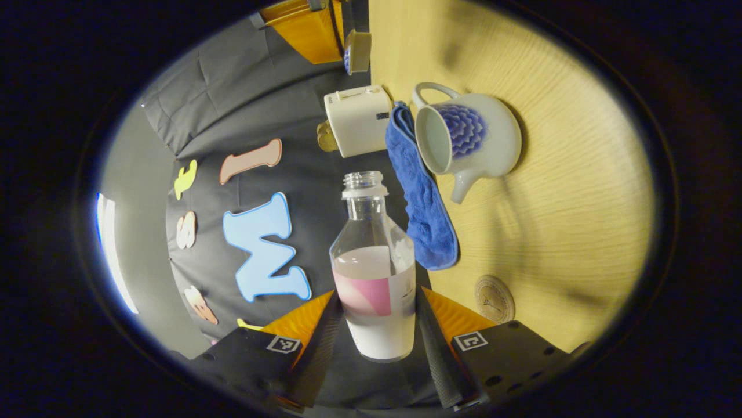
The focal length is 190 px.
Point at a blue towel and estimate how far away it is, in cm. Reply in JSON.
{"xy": [431, 233], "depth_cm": 34.3}
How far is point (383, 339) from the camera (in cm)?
10.7
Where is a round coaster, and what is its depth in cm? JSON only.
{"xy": [495, 303], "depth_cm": 19.3}
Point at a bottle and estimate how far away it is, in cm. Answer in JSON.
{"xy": [372, 250], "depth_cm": 10.3}
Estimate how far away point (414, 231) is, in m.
0.381
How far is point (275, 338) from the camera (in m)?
0.061
